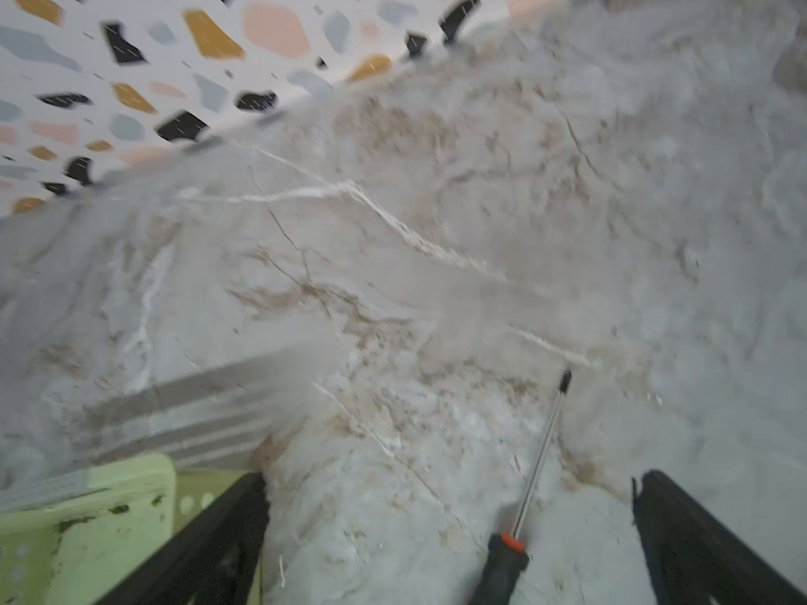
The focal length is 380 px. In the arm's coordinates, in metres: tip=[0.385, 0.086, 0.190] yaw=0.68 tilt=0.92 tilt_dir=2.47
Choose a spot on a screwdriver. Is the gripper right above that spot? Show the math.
Screwdriver: pixel (530, 480)
Going straight down, the gripper lands at: (521, 468)
Gap right in the picture ≈ 0.005 m
Gap up in the picture ≈ -0.007 m
Picture right, in the arm's axes = (cos(yaw), sin(yaw)) = (cos(0.68), sin(0.68)) = (0.778, 0.629)
Picture up, in the arm's axes = (-sin(yaw), cos(yaw)) = (-0.629, 0.778)
Move = gap right × picture right + gap up × picture up = 0.005 × (0.778, 0.629) + (-0.007) × (-0.629, 0.778) = (0.008, -0.002) m
Goal = tip + move = (0.385, 0.086) + (0.008, -0.002) = (0.393, 0.084) m
Distance to move = √(0.008² + (-0.002)²) = 0.008 m
Lined up (within 0.02 m)? 0.008 < 0.02, so yes
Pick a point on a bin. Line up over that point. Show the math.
Bin: pixel (34, 531)
Going straight down, the gripper lands at: (521, 468)
Gap right in the picture ≈ -0.380 m
Gap up in the picture ≈ -0.042 m
Picture right, in the arm's axes = (cos(yaw), sin(yaw)) = (cos(0.68), sin(0.68)) = (0.778, 0.629)
Picture up, in the arm's axes = (-sin(yaw), cos(yaw)) = (-0.629, 0.778)
Move = gap right × picture right + gap up × picture up = -0.380 × (0.778, 0.629) + (-0.042) × (-0.629, 0.778) = (-0.269, -0.272) m
Goal = tip + move = (0.385, 0.086) + (-0.269, -0.272) = (0.116, -0.186) m
Distance to move = √((-0.269)² + (-0.272)²) = 0.383 m
Lined up before the move (within 0.02 m)? 0.383 ≥ 0.02, so no
